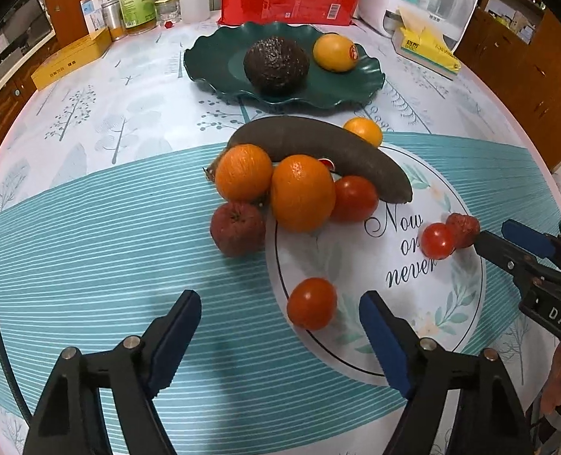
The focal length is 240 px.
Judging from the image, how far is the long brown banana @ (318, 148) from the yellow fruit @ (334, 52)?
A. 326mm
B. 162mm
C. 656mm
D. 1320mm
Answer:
B. 162mm
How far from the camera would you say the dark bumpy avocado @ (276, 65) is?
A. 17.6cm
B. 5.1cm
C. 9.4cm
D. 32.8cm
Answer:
A. 17.6cm
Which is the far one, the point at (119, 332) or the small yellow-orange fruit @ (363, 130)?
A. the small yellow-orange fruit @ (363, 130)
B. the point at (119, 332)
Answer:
A. the small yellow-orange fruit @ (363, 130)
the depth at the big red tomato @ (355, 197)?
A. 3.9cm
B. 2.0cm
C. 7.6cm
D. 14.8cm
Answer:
D. 14.8cm
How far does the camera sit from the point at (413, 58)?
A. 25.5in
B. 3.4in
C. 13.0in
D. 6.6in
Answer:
C. 13.0in
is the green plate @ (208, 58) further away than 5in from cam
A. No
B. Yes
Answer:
B. Yes
